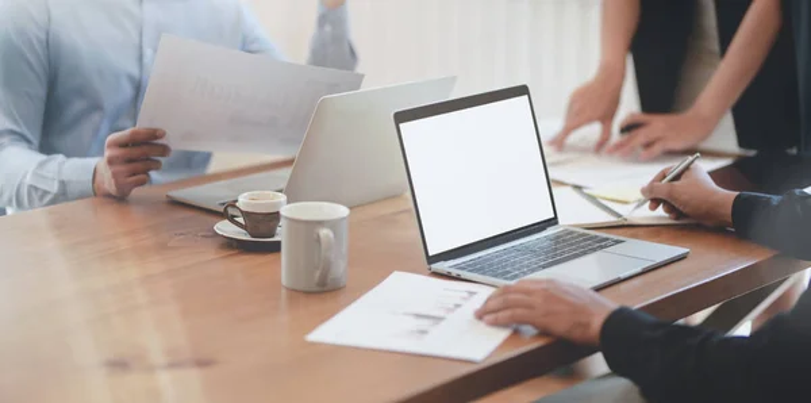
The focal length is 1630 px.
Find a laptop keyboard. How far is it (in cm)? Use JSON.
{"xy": [537, 254], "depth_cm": 182.2}
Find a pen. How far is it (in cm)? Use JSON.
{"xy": [671, 177], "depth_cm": 200.6}
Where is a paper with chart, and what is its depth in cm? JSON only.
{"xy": [235, 98], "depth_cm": 201.2}
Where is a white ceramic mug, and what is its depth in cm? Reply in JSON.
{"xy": [314, 246], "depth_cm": 170.6}
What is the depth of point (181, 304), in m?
1.668
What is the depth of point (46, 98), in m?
2.291
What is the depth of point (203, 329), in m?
1.604
